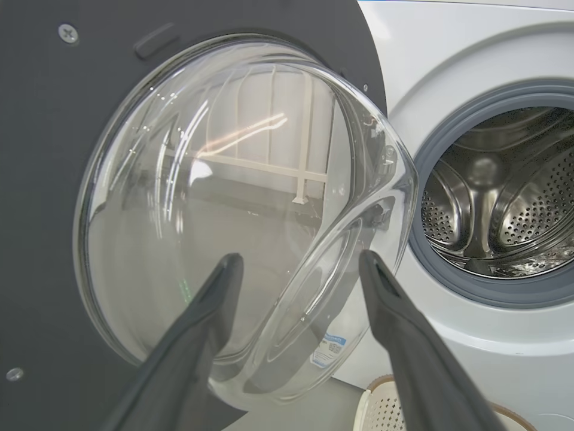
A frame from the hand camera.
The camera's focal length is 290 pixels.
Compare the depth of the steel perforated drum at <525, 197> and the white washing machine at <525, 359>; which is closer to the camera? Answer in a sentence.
The white washing machine is closer to the camera.
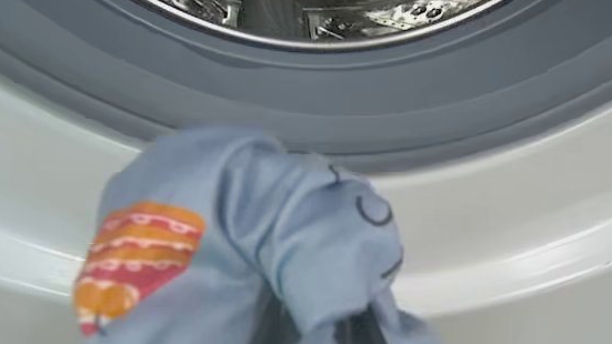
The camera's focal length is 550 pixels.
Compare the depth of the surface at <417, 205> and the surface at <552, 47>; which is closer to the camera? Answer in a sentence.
The surface at <552, 47> is closer to the camera.
